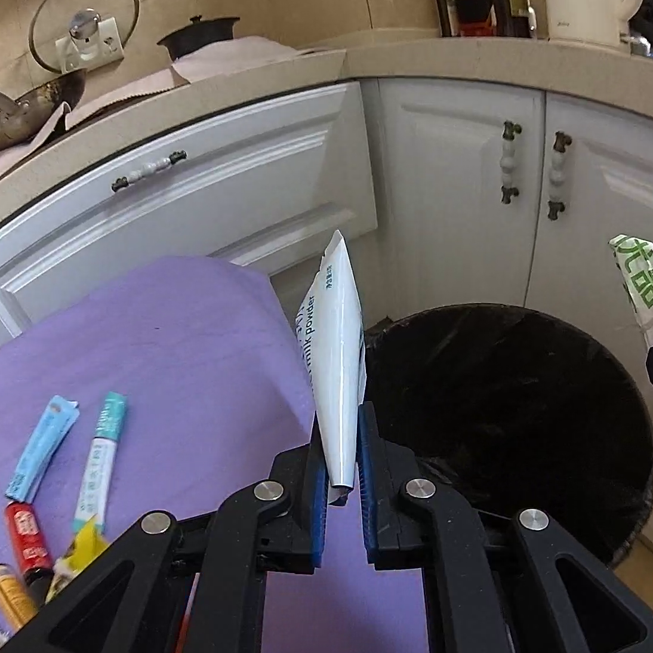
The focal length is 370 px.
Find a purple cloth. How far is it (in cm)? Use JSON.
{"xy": [193, 338], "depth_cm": 24.3}
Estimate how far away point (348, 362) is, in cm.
11.3
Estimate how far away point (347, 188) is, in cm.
66.6
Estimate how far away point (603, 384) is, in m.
0.262
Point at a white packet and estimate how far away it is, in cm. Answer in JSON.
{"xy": [329, 332], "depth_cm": 11.7}
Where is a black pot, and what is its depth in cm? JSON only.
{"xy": [200, 33], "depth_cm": 56.9}
